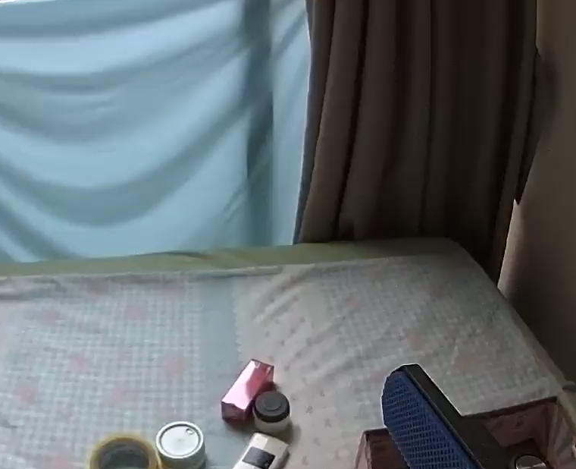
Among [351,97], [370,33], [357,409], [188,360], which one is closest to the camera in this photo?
[357,409]

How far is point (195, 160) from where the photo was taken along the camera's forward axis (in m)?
1.20

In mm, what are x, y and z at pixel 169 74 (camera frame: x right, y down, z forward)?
(-282, -398, 1082)

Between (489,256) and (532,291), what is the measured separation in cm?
15.1

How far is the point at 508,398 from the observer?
711mm

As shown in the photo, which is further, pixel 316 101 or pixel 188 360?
pixel 316 101

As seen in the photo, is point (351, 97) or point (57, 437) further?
point (351, 97)

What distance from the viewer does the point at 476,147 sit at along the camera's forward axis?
3.490ft

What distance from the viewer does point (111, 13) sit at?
99.1 centimetres

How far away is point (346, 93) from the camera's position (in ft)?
3.20

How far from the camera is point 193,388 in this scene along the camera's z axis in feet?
2.39

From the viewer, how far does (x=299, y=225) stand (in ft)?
3.85

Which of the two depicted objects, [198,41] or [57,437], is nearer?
[57,437]

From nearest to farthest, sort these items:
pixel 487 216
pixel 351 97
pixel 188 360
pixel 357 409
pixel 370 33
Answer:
1. pixel 357 409
2. pixel 188 360
3. pixel 370 33
4. pixel 351 97
5. pixel 487 216

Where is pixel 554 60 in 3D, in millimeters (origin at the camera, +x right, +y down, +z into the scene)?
(612, -371, 862)

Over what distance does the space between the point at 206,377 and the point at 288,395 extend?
0.14 metres

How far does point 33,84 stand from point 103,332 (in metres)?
0.66

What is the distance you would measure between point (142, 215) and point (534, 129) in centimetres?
103.1

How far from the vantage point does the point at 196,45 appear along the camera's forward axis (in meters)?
1.07

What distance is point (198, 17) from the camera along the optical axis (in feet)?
3.41

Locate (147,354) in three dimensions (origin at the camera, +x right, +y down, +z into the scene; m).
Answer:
(-0.247, 0.216, 0.790)

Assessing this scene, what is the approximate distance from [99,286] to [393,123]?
2.480 feet

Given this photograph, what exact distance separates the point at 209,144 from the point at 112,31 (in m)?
0.39
